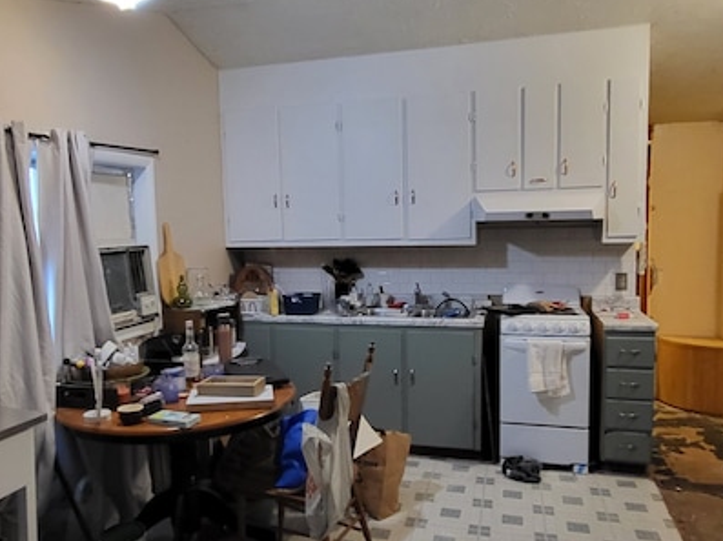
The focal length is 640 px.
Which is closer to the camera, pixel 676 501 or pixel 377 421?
pixel 676 501

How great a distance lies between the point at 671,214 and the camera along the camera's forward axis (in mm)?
5417

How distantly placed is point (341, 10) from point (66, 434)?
2.83 meters

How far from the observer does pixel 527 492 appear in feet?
11.6

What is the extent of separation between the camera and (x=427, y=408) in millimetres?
4056

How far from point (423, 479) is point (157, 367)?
1650 mm

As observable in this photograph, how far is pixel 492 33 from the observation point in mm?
4049

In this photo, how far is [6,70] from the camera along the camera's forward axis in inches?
108

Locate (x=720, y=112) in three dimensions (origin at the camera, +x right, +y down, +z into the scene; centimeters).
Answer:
(279, -123, 512)

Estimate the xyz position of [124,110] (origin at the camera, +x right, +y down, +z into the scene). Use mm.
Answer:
(-1314, -886, 3541)

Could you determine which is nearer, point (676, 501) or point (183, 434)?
point (183, 434)

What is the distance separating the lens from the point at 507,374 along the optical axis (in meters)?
3.88

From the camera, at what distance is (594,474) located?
3.79 meters

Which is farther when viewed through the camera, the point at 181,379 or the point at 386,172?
the point at 386,172

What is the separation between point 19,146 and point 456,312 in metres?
2.68

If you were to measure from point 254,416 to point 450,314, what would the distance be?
2.00 meters

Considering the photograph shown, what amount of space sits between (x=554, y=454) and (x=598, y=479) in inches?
10.6

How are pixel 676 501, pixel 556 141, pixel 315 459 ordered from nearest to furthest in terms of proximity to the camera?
1. pixel 315 459
2. pixel 676 501
3. pixel 556 141

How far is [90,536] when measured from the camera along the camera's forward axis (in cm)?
265

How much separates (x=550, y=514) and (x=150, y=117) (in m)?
3.12

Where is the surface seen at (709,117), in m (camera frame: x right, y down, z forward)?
(2.77, -1.22, 5.24)

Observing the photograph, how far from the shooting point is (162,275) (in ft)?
12.6

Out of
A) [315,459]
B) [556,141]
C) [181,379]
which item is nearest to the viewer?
[315,459]
